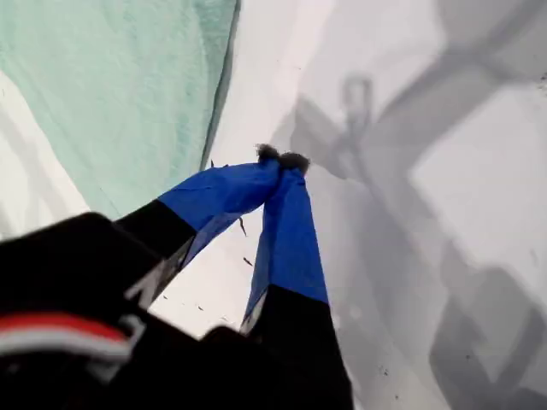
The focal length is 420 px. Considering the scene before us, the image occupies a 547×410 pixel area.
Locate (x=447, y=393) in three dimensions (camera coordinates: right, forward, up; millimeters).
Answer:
(73, 176, -79)

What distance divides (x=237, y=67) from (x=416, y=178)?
0.09 metres

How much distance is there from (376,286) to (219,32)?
0.12 meters

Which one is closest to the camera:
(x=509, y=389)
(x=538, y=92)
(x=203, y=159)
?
(x=538, y=92)

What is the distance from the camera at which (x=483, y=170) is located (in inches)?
5.14

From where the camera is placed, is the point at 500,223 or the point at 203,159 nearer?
the point at 500,223

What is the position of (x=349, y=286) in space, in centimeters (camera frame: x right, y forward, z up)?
(3.6, 18.9, -3.7)

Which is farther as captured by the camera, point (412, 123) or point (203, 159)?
point (203, 159)

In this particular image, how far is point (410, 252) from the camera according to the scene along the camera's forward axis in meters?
0.16

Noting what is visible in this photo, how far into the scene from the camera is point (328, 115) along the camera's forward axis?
15.8 centimetres

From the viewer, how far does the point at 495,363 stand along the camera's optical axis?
15.7 centimetres

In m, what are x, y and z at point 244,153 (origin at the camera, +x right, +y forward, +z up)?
(-0.012, 0.195, 0.024)

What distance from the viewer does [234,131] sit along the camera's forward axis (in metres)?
0.19

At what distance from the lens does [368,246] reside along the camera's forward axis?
0.564 feet

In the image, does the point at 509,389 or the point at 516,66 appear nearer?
the point at 516,66

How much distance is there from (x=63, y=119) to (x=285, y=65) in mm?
210

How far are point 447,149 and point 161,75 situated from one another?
139 mm

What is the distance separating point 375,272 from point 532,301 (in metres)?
0.06

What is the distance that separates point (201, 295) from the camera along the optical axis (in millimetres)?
282

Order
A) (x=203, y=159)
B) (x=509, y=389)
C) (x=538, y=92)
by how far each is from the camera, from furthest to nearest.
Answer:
(x=203, y=159), (x=509, y=389), (x=538, y=92)

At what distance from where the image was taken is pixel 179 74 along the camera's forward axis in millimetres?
196

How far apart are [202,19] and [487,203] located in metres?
0.13

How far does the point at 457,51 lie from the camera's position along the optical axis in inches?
4.79
